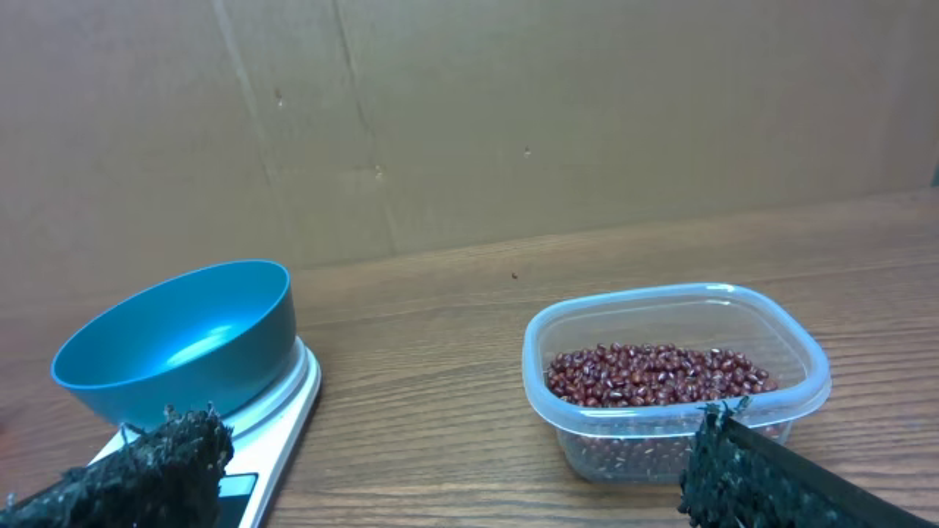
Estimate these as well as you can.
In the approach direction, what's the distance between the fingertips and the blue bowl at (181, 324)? That'd be 28.7 centimeters.
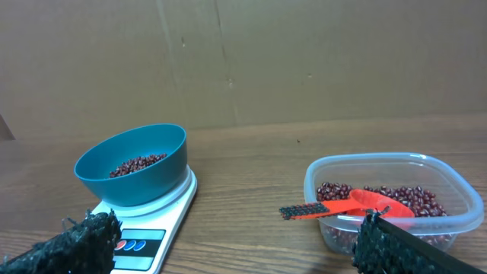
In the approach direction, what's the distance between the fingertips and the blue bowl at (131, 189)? That'd be 19.0 centimeters.
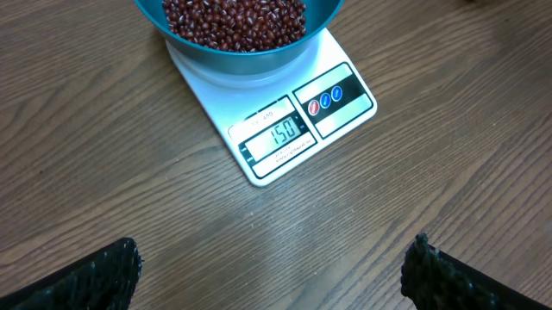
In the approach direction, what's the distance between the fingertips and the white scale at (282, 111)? That'd be 18.8 centimeters.
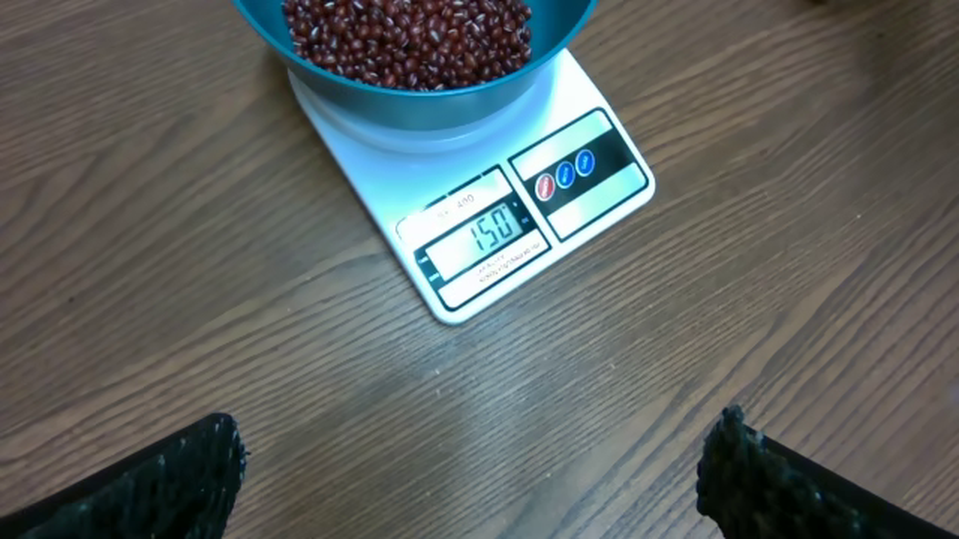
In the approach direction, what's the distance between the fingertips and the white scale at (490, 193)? That'd be 18.8 centimeters.
